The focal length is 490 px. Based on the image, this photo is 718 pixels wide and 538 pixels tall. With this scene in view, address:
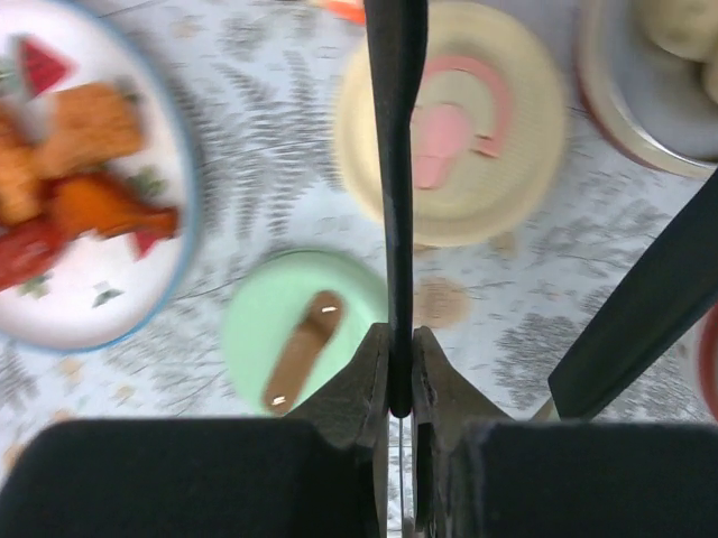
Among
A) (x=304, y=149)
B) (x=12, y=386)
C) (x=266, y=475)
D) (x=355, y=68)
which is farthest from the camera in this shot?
(x=12, y=386)

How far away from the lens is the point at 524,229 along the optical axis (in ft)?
0.822

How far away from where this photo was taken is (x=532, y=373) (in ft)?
0.871

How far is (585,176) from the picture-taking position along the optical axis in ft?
0.779

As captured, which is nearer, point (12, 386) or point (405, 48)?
point (405, 48)

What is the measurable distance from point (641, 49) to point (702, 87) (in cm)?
3.1

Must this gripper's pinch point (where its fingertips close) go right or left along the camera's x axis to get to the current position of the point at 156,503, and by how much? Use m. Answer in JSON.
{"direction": "left", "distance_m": 0.026}

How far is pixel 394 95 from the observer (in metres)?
0.085

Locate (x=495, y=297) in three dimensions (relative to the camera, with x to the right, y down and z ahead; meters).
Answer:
(0.075, 0.016, 0.262)

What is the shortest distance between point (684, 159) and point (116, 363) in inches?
13.58

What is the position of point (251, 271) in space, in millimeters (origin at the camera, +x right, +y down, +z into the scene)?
(-59, 2, 277)

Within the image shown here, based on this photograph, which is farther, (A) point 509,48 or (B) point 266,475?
(A) point 509,48

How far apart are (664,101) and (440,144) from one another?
9.9cm

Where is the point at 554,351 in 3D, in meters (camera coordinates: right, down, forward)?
(0.109, 0.046, 0.260)

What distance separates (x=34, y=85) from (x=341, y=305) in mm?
221

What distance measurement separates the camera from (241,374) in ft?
0.936

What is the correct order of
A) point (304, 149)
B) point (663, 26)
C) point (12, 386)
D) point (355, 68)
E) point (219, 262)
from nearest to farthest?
point (663, 26) → point (355, 68) → point (304, 149) → point (219, 262) → point (12, 386)

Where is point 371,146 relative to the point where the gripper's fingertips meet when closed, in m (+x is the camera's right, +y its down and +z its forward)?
(-0.007, -0.082, 0.099)

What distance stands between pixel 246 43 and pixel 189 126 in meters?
0.057

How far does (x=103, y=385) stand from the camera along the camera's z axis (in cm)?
34.2

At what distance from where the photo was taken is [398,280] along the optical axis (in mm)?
106

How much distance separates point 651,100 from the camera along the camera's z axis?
19.2 cm

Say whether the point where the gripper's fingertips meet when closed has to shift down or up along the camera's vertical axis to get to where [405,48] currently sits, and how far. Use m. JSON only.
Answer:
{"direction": "up", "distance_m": 0.057}

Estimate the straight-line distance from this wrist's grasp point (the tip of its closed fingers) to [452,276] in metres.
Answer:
0.124

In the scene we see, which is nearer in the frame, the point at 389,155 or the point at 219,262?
the point at 389,155

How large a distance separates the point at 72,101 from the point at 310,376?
0.597ft

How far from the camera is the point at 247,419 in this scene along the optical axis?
3.5cm
